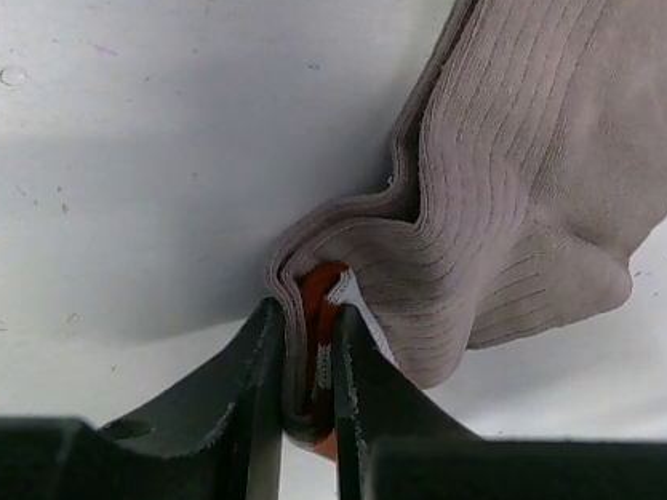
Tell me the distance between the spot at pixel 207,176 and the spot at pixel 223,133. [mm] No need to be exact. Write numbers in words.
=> Ten millimetres
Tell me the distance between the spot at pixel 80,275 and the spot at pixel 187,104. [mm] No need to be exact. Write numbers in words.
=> Forty-three millimetres
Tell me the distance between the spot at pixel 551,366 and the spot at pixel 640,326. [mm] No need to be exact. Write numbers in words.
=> Forty-one millimetres
